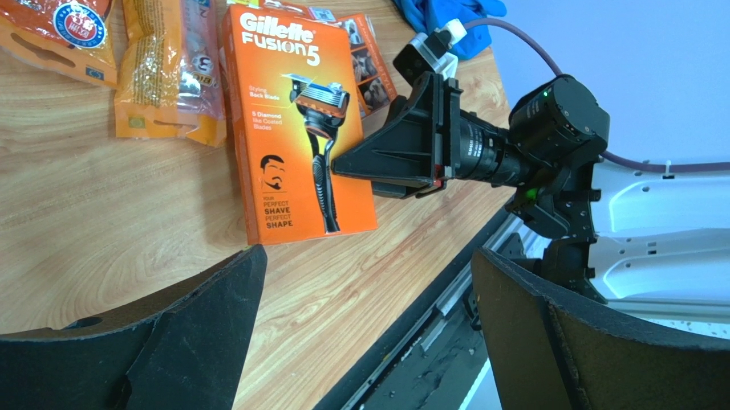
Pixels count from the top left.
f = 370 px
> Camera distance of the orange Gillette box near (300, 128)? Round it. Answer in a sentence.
From the viewpoint of this photo, the orange Gillette box near (300, 128) is 0.29 metres away.
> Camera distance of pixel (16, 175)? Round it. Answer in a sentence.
From the viewpoint of this photo, pixel (16, 175) is 0.21 metres away.
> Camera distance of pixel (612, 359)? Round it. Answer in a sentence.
From the viewpoint of this photo, pixel (612, 359) is 0.06 metres away.
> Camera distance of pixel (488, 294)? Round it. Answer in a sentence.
From the viewpoint of this photo, pixel (488, 294) is 0.13 metres away.
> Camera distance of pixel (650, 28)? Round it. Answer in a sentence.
From the viewpoint of this photo, pixel (650, 28) is 0.57 metres away.
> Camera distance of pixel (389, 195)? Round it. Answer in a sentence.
From the viewpoint of this photo, pixel (389, 195) is 0.35 metres away.
